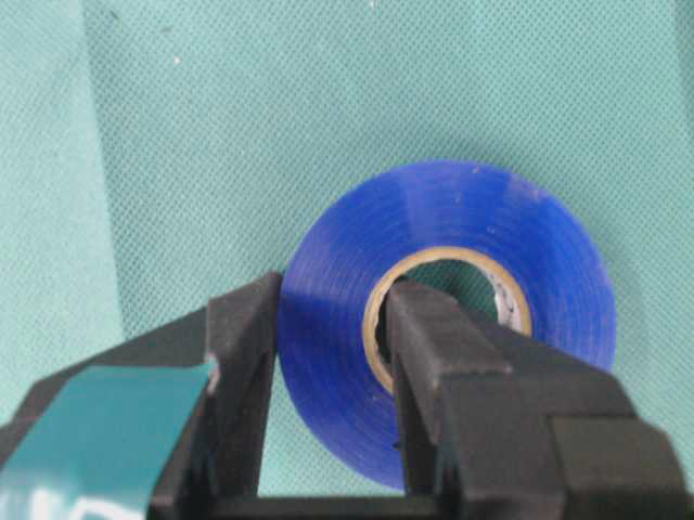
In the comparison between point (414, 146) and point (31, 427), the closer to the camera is point (31, 427).
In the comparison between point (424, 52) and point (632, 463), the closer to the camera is point (632, 463).
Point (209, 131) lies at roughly 6.6 inches from the camera.
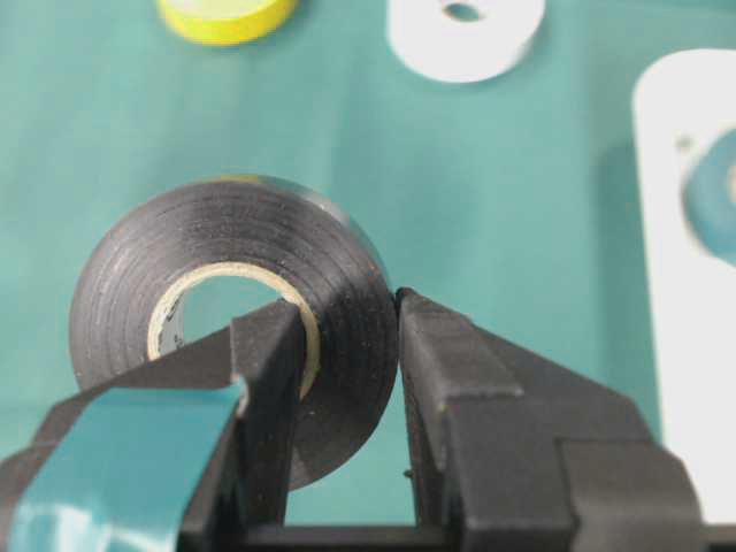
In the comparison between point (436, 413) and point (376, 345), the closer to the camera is point (436, 413).
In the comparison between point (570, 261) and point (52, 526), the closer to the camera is point (52, 526).
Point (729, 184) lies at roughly 13.4 inches from the camera.
